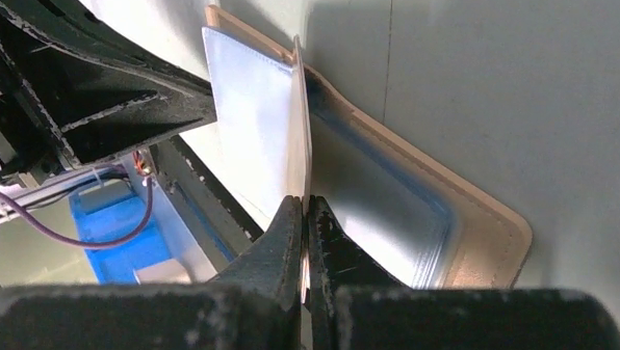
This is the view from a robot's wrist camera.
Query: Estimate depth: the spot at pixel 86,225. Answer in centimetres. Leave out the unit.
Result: 76.4
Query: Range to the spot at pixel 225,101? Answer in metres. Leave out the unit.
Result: 0.204
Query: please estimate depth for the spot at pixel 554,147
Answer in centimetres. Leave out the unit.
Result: 8.7
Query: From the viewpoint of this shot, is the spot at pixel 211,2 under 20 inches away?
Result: Yes.
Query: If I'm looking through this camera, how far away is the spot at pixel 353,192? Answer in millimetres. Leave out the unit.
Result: 147
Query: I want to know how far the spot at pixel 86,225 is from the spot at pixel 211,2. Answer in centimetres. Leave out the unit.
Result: 67.6
